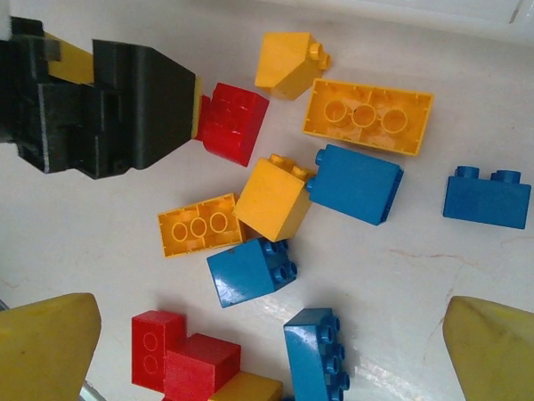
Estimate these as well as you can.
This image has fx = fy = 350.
Prompt: Knock the blue lego at pixel [254, 269] into the blue block at pixel [497, 200]: which way does the blue block at pixel [497, 200] go on camera, right or left?
Response: right

Prompt: When laying out callouts, which side of the blue block at pixel [497, 200], right or left, is nearer the gripper?
Response: left

